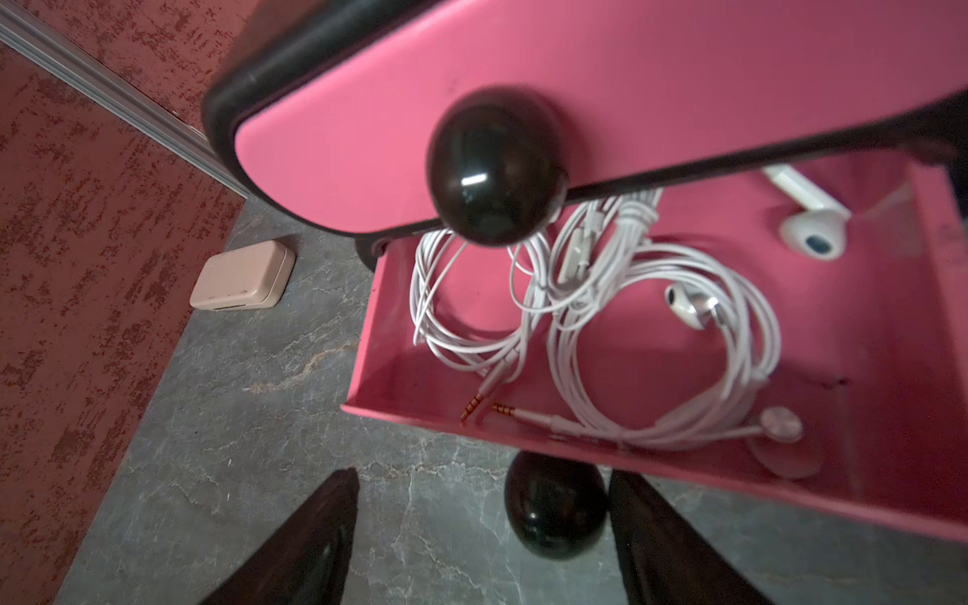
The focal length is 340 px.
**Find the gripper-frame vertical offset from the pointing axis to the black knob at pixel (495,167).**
up: 80 millimetres

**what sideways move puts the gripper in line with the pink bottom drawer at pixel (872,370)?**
right: 114 millimetres

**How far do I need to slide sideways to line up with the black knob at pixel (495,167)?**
right: 3 millimetres

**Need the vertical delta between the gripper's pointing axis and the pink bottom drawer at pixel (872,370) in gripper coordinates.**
up: 25 millimetres

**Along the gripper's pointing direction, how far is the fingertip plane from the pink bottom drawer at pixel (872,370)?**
17 millimetres

